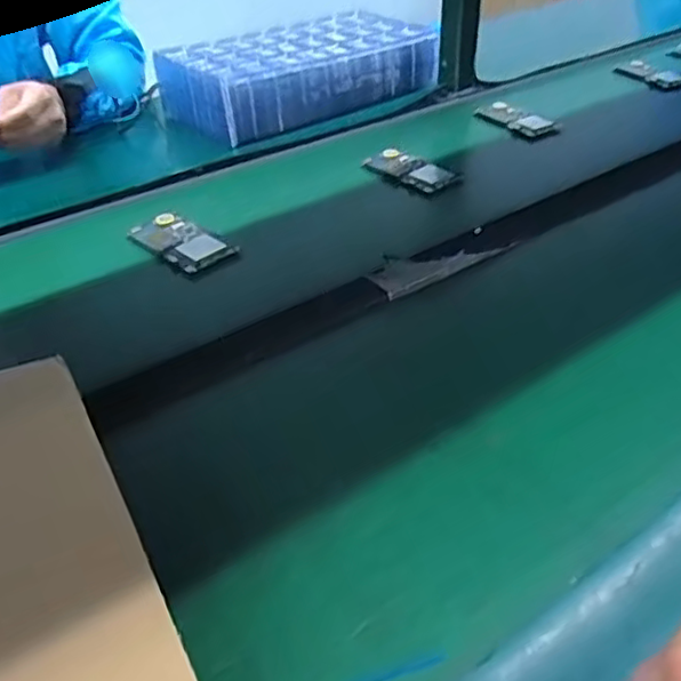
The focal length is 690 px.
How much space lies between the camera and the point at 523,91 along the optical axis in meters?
1.246

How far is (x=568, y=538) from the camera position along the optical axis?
1.406ft

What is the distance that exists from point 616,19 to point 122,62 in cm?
138.1

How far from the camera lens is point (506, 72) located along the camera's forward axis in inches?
72.73

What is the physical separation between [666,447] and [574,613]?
153 mm

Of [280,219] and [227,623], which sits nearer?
[227,623]

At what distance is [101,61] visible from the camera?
102.4 centimetres

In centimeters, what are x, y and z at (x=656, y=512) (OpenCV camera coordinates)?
(20.2, 11.0, 43.8)

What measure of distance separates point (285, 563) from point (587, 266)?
0.483 m

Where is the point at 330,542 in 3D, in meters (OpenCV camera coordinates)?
(-0.006, 0.130, 0.445)

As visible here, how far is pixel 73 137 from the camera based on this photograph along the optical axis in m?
0.976

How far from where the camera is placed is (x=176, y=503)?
18.22 inches

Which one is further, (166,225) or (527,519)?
(166,225)

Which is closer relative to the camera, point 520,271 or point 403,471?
point 403,471

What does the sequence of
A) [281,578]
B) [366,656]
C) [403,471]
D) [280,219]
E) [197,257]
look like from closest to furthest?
[366,656] < [281,578] < [403,471] < [197,257] < [280,219]

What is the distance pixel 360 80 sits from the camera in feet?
3.351

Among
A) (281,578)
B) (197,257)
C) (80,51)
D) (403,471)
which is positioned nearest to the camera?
(281,578)

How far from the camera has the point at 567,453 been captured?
0.481m

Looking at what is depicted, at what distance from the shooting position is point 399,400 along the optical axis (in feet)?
1.967

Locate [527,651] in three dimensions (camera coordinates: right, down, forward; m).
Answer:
(0.101, 0.169, 0.371)

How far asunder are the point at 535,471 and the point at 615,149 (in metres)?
0.738

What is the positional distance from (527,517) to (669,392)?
17.1 cm

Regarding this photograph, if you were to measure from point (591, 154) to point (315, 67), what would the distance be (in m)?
0.425
